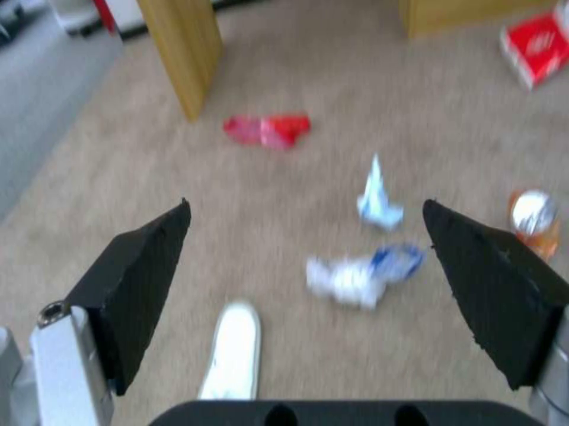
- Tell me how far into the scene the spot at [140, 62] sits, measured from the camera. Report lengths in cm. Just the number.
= 120.5
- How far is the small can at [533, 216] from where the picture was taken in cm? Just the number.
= 41.2
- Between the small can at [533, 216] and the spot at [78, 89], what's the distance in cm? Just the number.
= 153.9
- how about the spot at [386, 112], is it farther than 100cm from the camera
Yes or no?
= No.
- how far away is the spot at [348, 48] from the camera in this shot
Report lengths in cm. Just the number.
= 86.3
